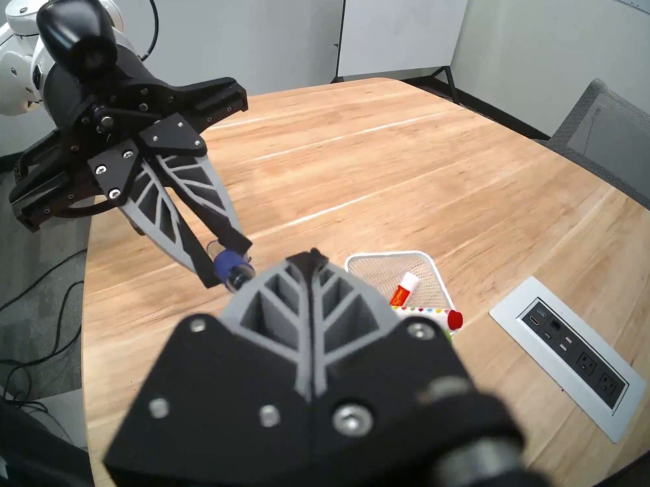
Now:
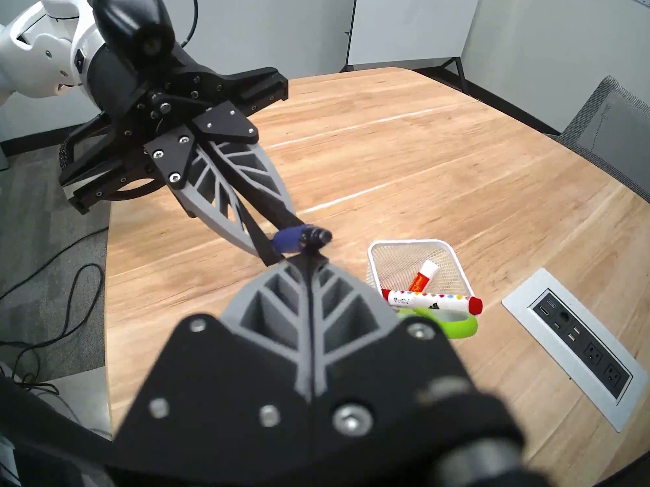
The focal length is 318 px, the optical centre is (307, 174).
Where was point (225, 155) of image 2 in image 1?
[171, 169]
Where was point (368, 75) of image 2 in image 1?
[355, 86]
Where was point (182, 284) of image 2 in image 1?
[160, 302]
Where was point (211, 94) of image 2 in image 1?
[163, 106]
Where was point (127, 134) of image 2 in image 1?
[73, 150]
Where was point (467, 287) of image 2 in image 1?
[447, 300]
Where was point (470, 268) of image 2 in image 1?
[456, 279]
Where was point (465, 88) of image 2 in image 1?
[455, 96]
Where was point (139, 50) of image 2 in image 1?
[81, 63]
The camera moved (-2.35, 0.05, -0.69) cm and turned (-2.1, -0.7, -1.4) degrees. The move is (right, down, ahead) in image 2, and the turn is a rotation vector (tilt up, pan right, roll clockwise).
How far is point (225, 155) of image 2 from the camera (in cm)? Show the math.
Match in image 1: (171, 169)
Lens distortion: small
Corrected for the turn = (171, 169) rotated by (2.1, 0.7, 1.4) degrees = (176, 154)
Parallax in x = 176 - 225 = -49 px
Pixels from centre = 176 - 307 = -131 px
Depth = (focal length * move right - pixels from centre * move ahead) / parallax = (318 * (-2.35) - (-131) * (-0.69)) / (-49) = (-747.3 - 90.39) / (-49) = -837.69 / (-49) = 17.1 cm
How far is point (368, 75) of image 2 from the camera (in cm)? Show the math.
Match in image 1: (355, 86)
Lens distortion: small
Corrected for the turn = (355, 86) rotated by (2.1, 0.7, 1.4) degrees = (362, 74)
Parallax in x = 362 - 368 = -6 px, too small to triangulate
Estimated depth: about 102.8 cm
